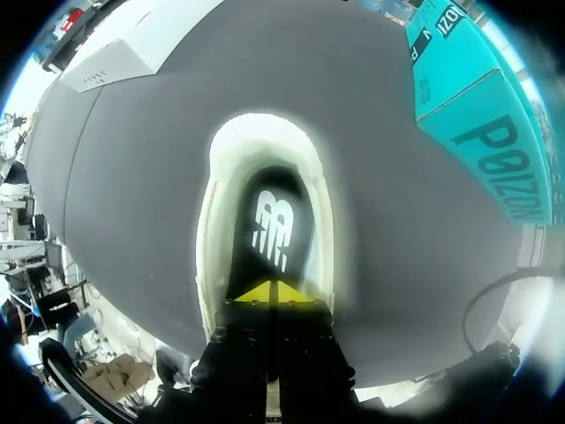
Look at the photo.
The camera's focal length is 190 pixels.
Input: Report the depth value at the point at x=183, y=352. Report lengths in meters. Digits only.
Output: 0.192
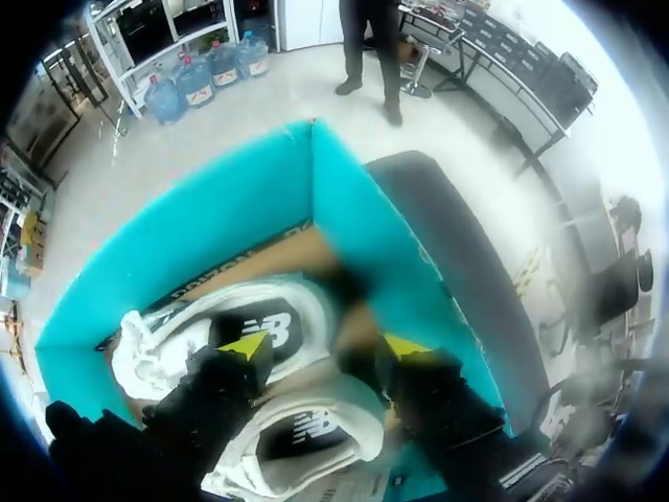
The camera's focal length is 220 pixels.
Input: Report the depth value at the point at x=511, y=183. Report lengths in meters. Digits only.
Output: 1.328
